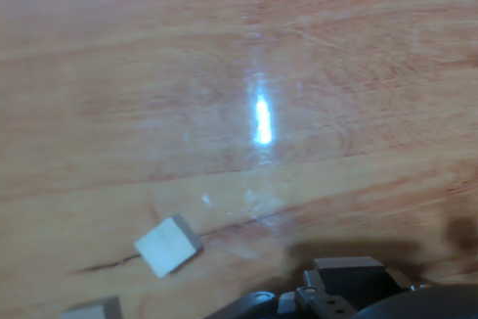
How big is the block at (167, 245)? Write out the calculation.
Real size ≈ 3.5 cm
Opposite edges: (147, 261), (190, 229)
Size in the image = √((190 − 147)² + (261 − 229)²) = 54 px
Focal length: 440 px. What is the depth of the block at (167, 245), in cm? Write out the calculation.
Distance from the camera = focal length × real size / size in the image = 440 × 3.5 / 54 = 28.5 cm
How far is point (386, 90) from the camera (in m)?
0.327
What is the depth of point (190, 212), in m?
0.325
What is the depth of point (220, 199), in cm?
32.6
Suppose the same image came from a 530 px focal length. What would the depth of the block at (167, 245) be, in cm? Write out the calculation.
Distance from the camera = focal length × real size / size in the image = 530 × 3.5 / 54 = 34.4 cm
